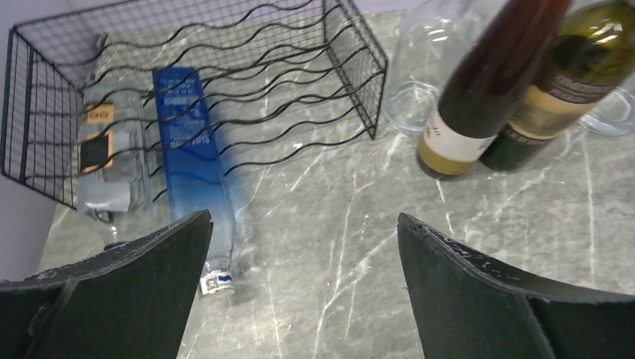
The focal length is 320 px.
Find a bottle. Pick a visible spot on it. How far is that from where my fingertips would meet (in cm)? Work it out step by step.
Where the fingertips would meet: pixel (303, 219), depth: about 14.9 cm
Bottle: pixel (493, 76), depth: about 27.3 cm
Forward = object depth - fingertip depth = 27.3 - 14.9 = 12.4 cm
Right of the fingertips: about 15.6 cm
Down from the fingertips: about -10.7 cm
Total distance = sqrt(forward^2 + right^2 + down^2) = sqrt(12.4^2 + 15.6^2 + (-10.7)^2) = 22.6 cm
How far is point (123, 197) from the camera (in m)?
0.352
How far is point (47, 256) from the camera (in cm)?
39.2
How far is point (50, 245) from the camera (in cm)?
39.9
